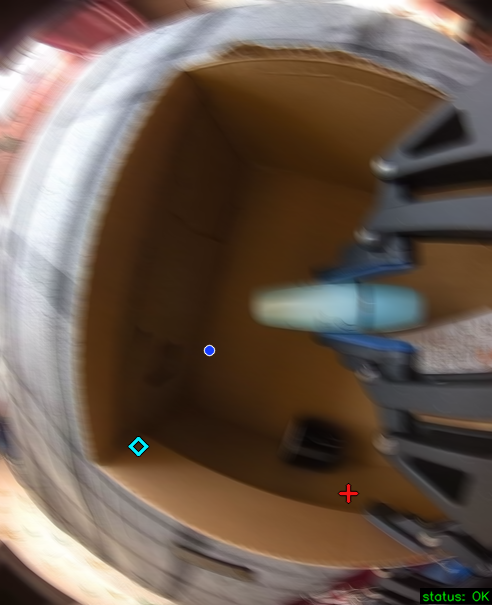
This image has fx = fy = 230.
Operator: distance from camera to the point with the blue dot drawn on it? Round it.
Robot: 18 cm.
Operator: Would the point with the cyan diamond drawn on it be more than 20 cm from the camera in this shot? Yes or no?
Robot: No.
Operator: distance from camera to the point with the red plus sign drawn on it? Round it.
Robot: 12 cm.
